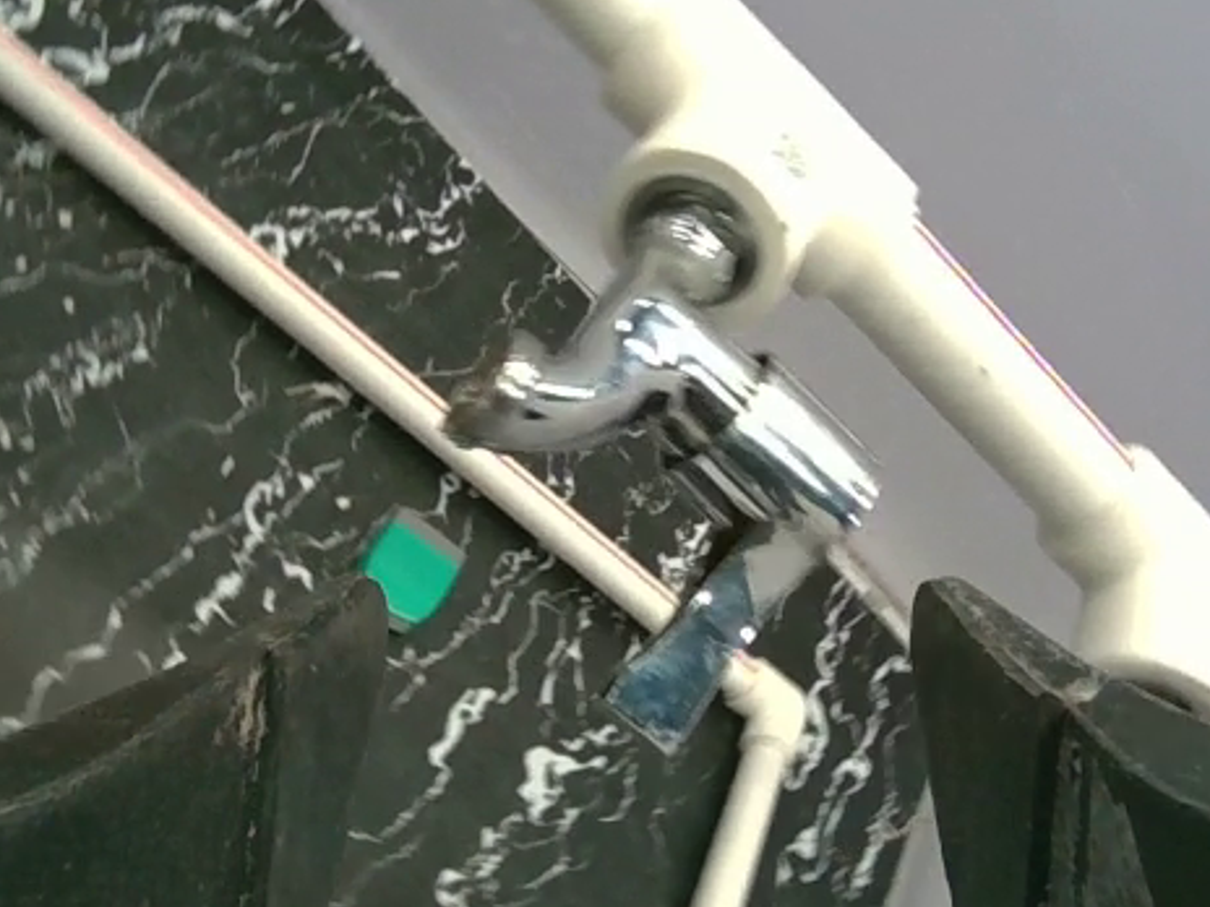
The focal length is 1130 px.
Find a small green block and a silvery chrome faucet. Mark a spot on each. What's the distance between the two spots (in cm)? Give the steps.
Small green block: pixel (413, 561), depth ≈ 56.3 cm
Silvery chrome faucet: pixel (773, 465), depth ≈ 18.7 cm
Offset across the image ≈ 16.3 cm
Depth offset = 56.3 - 18.7 = 37.6 cm
Total distance = √(offset across the image² + depth offset²) = √(16.3² + 37.6²) = 41.0 cm
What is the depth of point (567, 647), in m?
0.626
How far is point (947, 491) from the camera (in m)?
0.787
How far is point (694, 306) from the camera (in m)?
0.197
